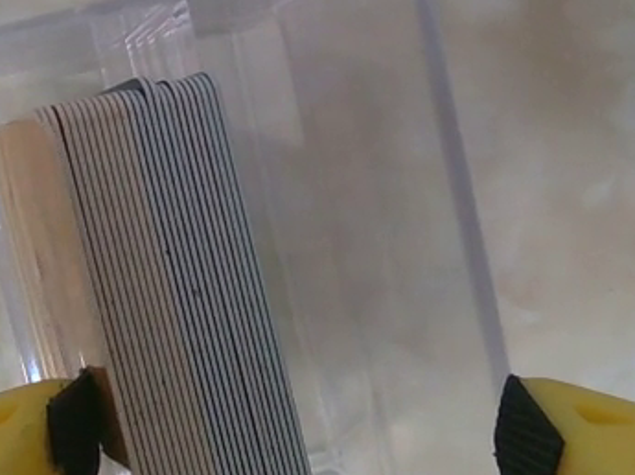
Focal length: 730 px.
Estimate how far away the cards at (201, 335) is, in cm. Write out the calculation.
Physical size ~ 2.2 cm
Opposite edges: (106, 361), (272, 317)
Size in pixels = sqrt((272 - 106)**2 + (361 - 317)**2) = 172 px
Depth = focal length * physical size / size in pixels = 730 * 2.2 / 172 = 9.3 cm
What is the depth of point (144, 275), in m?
0.091
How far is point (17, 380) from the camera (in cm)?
15.5
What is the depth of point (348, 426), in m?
0.166
